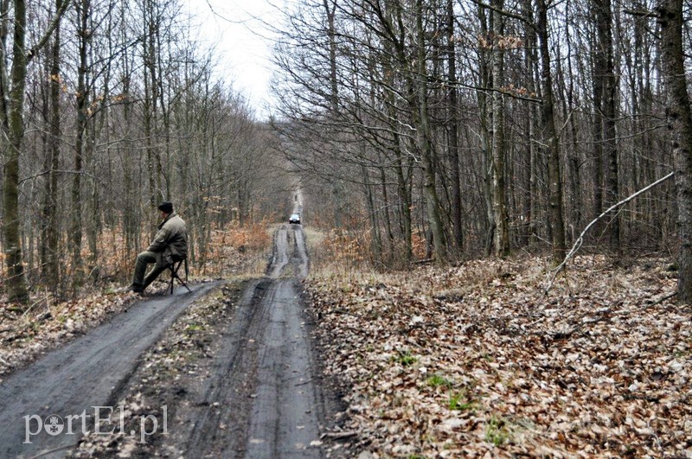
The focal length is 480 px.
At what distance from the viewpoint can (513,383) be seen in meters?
5.84

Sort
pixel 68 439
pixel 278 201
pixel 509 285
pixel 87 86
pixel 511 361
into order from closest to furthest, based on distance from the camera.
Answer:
1. pixel 68 439
2. pixel 511 361
3. pixel 509 285
4. pixel 87 86
5. pixel 278 201

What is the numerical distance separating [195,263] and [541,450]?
77.1 feet

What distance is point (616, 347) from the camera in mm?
7172

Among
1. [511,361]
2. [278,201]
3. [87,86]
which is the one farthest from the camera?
[278,201]

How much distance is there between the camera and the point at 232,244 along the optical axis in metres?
35.7

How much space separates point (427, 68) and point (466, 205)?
9.77 meters

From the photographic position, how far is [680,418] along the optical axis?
542 centimetres

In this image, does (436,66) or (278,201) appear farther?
(278,201)

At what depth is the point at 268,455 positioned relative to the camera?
13.1 feet

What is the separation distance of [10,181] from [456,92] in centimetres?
1401

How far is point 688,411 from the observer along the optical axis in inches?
217

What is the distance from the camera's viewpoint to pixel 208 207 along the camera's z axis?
90.7 ft

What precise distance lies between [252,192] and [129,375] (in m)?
40.3

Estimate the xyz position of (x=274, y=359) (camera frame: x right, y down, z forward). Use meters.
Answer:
(-0.95, 1.72, 6.36)

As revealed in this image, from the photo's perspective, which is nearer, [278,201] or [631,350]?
[631,350]

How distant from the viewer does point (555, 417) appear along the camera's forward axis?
5156 mm

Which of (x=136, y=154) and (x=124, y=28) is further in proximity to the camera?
(x=136, y=154)

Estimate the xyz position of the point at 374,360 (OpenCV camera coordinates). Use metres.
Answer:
(0.36, 1.69, 6.14)

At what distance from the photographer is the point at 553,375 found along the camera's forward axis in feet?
21.6

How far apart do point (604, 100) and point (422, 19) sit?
7.93m

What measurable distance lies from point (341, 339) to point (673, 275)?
7761 millimetres

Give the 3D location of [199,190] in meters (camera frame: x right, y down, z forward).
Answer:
(-7.67, -2.04, 25.05)
